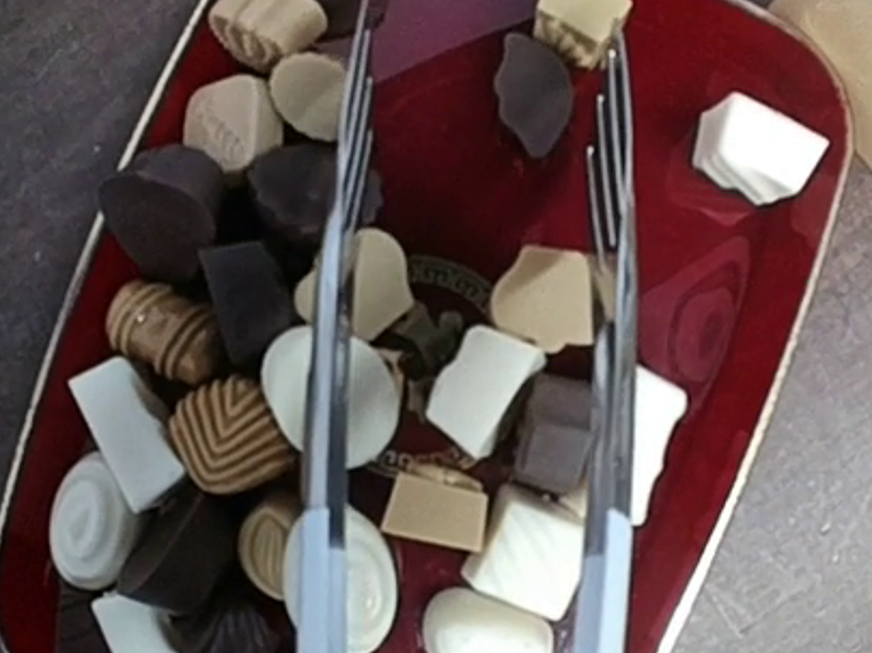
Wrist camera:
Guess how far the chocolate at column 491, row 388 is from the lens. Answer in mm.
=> 155 mm
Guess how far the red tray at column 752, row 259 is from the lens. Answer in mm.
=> 177 mm
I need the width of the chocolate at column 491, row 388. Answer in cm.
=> 1.7 cm
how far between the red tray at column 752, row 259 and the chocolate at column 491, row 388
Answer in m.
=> 0.082 m
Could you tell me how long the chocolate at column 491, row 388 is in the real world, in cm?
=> 2.5 cm
